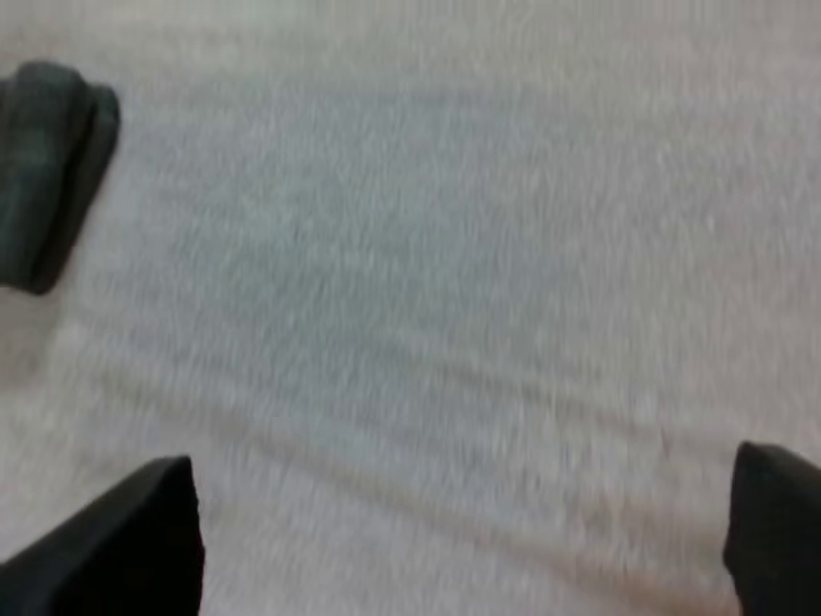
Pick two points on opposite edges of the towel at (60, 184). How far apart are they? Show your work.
Physical size ≈ 14.7 cm
Endpoints: (60, 64), (60, 273)
Size in pixels = 273 − 64 = 209 px
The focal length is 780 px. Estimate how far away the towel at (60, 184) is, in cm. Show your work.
Distance from the camera = focal length × physical size ÷ size in pixels = 780 × 14.7 ÷ 209 = 54.9 cm
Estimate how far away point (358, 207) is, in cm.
50.1
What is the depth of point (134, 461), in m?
0.48
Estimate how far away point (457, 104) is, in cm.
50.9
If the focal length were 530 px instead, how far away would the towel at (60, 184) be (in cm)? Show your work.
Distance from the camera = focal length × physical size ÷ size in pixels = 530 × 14.7 ÷ 209 = 37.3 cm
